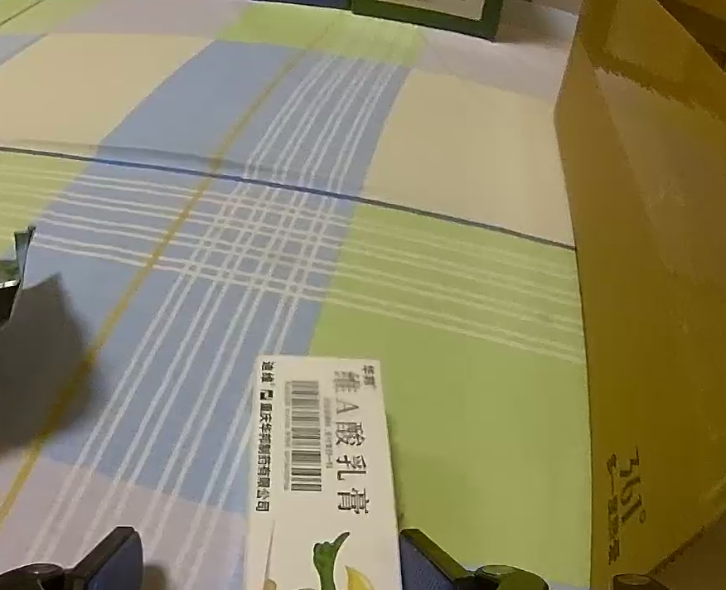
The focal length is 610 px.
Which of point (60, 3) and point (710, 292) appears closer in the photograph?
point (710, 292)

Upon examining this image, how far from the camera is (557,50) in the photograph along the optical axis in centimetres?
51.7

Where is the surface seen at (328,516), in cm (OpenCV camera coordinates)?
(-0.8, 5.5, 14.9)

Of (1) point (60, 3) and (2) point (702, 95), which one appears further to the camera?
(1) point (60, 3)

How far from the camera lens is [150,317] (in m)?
0.23

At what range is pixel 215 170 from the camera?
30.6cm

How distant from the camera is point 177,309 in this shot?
0.23 meters

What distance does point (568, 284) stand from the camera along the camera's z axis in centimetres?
27.9

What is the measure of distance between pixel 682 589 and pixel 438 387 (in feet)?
0.37

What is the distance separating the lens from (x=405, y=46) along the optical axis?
458 millimetres

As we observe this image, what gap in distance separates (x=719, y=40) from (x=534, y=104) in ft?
0.47

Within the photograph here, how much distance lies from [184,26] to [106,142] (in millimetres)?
190

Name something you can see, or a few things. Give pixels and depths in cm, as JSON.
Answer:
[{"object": "open cardboard carton", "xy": [707, 284], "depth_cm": 14.7}, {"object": "green bird drawing", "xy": [328, 567], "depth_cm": 13.8}]

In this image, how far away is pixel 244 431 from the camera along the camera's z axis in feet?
0.65

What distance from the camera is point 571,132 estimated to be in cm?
34.0

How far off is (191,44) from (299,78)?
9.9 centimetres

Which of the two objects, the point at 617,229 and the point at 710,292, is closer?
the point at 710,292

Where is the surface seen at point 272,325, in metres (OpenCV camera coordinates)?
(-0.034, 0.011, 0.235)
